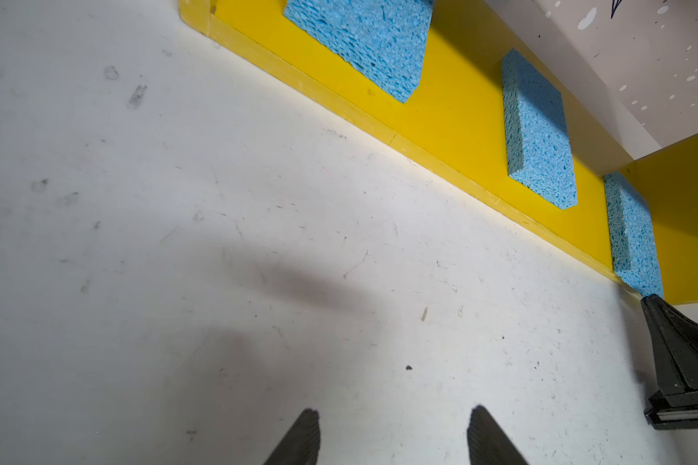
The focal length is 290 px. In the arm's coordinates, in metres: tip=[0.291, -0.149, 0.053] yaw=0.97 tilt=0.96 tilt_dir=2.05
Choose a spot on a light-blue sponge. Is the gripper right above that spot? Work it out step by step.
Light-blue sponge: pixel (629, 224)
Where the gripper would land: (339, 403)
Error right in the image: about 0.307 m
Error up in the image: about 0.143 m
Image right, in the arm's axes = (cos(yaw), sin(yaw)) = (cos(0.97), sin(0.97)) = (0.565, 0.825)
Image up, in the arm's axes = (-sin(yaw), cos(yaw)) = (-0.825, 0.565)
Move = error right * image right + error up * image up = 0.307 * (0.565, 0.825) + 0.143 * (-0.825, 0.565) = (0.055, 0.334) m
Target = tip + move = (0.291, -0.149) + (0.055, 0.334) = (0.346, 0.185) m
Distance to move = sqrt(0.055^2 + 0.334^2) = 0.338 m
Lined up (within 0.02 m)? 0.338 >= 0.02, so no
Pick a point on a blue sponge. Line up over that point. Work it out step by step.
Blue sponge: pixel (540, 157)
Where the gripper would land: (339, 403)
Error right in the image: about 0.147 m
Error up in the image: about 0.159 m
Image right, in the arm's axes = (cos(yaw), sin(yaw)) = (cos(0.97), sin(0.97)) = (0.565, 0.825)
Image up, in the arm's axes = (-sin(yaw), cos(yaw)) = (-0.825, 0.565)
Move = error right * image right + error up * image up = 0.147 * (0.565, 0.825) + 0.159 * (-0.825, 0.565) = (-0.048, 0.211) m
Target = tip + move = (0.291, -0.149) + (-0.048, 0.211) = (0.243, 0.062) m
Distance to move = sqrt((-0.048)^2 + 0.211^2) = 0.216 m
Lined up before moving (within 0.02 m)? 0.216 >= 0.02, so no
